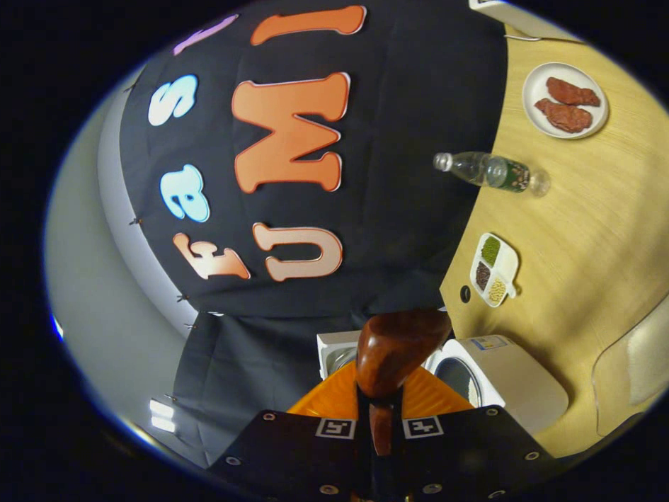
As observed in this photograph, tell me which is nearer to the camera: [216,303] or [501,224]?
[501,224]

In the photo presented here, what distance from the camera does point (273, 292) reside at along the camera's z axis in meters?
0.925

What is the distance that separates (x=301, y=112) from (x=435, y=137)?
1.110 feet

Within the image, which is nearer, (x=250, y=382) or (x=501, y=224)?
(x=501, y=224)

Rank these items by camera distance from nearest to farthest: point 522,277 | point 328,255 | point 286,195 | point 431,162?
point 522,277, point 431,162, point 286,195, point 328,255

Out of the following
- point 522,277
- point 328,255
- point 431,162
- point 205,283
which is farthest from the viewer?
point 205,283

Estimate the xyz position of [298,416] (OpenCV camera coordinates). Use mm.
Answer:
(-18, 73, 66)

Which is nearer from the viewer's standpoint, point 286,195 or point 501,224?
point 501,224

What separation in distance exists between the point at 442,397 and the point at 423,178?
1.960 feet

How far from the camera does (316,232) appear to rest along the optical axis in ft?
2.347

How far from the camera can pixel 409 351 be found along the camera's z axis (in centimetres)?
6.9

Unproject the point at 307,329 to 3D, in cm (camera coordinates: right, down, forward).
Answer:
(-13.4, 40.2, 97.5)

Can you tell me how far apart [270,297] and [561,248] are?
992 mm

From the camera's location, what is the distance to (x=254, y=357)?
0.940m

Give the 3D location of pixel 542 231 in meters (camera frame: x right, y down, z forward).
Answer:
(0.368, -0.045, 0.278)

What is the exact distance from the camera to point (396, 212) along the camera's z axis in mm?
645

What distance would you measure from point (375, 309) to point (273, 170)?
2.385ft

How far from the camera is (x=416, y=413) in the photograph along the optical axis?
6.7 centimetres

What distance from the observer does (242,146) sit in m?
0.519

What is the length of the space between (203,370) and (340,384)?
1.234m

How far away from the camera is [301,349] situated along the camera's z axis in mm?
972

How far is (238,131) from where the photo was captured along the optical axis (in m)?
0.485

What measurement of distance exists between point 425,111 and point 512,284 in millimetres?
497
